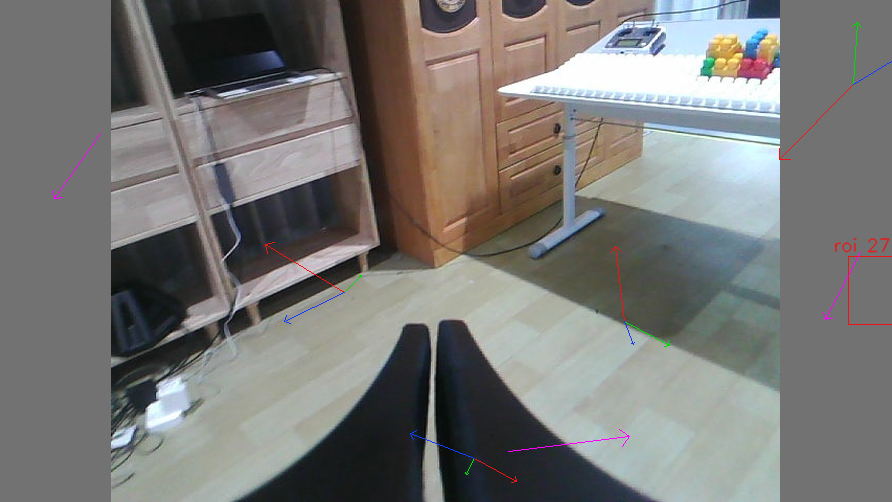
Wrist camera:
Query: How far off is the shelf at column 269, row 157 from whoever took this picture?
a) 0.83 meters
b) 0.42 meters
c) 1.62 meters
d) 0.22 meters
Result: c)
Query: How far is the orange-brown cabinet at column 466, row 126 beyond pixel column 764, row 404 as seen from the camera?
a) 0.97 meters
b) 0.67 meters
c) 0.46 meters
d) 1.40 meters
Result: b)
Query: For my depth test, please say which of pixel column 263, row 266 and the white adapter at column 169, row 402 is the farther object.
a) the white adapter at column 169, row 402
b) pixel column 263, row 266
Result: b)
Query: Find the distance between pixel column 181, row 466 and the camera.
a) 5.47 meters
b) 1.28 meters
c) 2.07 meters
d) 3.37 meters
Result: b)
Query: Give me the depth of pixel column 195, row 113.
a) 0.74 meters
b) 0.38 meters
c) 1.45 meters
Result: c)
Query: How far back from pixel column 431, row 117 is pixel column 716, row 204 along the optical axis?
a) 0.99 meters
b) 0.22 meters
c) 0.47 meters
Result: c)
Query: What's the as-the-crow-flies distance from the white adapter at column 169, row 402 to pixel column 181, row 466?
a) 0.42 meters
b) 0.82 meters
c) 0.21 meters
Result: c)
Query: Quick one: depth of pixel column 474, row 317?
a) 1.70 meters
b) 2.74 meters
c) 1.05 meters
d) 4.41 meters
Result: a)
